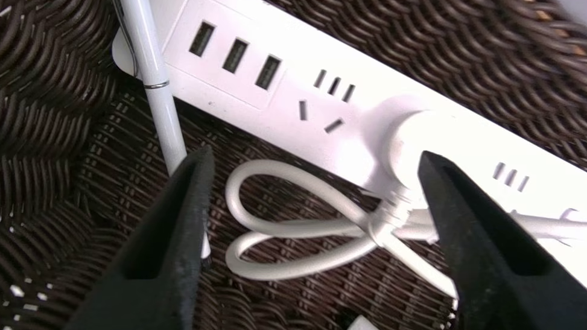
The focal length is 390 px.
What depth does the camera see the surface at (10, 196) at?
roughly 132 millimeters
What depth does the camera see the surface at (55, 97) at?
roughly 143 millimeters
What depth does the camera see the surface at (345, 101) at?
roughly 150 millimeters
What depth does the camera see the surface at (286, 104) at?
roughly 149 millimeters
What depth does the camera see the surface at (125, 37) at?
roughly 150 millimeters
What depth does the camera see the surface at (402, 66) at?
roughly 192 millimeters
